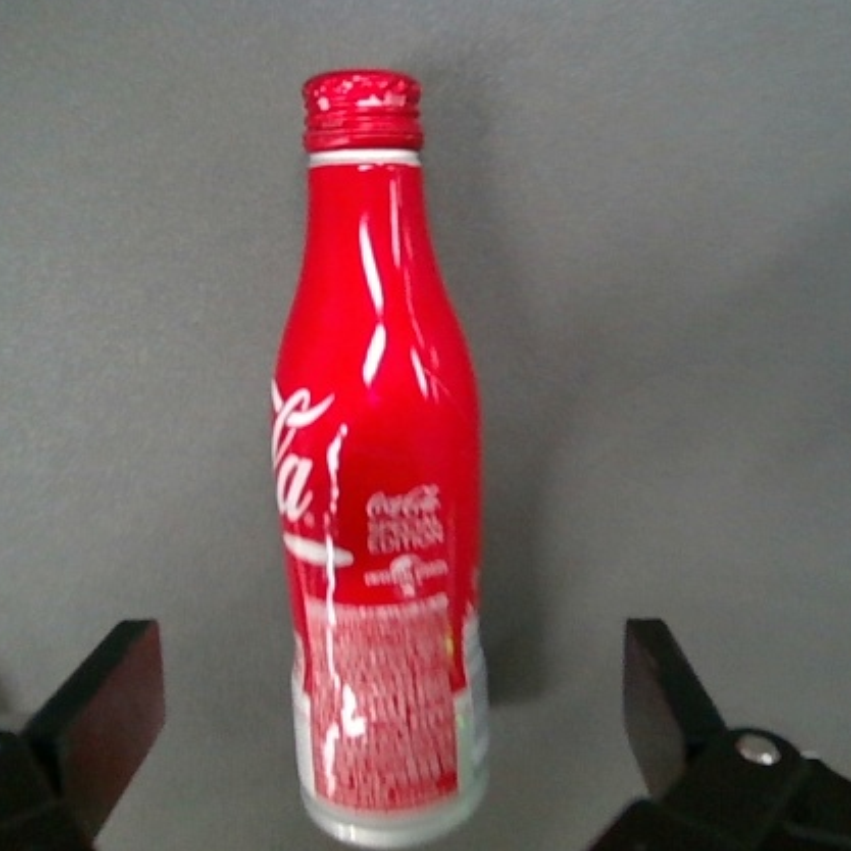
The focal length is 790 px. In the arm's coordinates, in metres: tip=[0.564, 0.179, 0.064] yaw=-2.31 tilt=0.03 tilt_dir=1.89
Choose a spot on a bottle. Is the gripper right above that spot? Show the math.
Bottle: pixel (372, 392)
Where the gripper would land: (393, 581)
Offset right in the image ~ -0.003 m
Offset up in the image ~ 0.043 m
Image right, in the arm's axes = (cos(yaw), sin(yaw)) = (cos(-2.31), sin(-2.31)) = (-0.674, -0.739)
Image up, in the arm's axes = (-sin(yaw), cos(yaw)) = (0.739, -0.674)
Move = offset right * image right + offset up * image up = -0.003 * (-0.674, -0.739) + 0.043 * (0.739, -0.674) = (0.034, -0.027) m
New position = tip + move = (0.564, 0.179) + (0.034, -0.027) = (0.598, 0.152) m
Distance to move = sqrt(0.034**2 + (-0.027)**2) = 0.043 m
Lined up (within 0.02 m)? 0.043 >= 0.02, so no
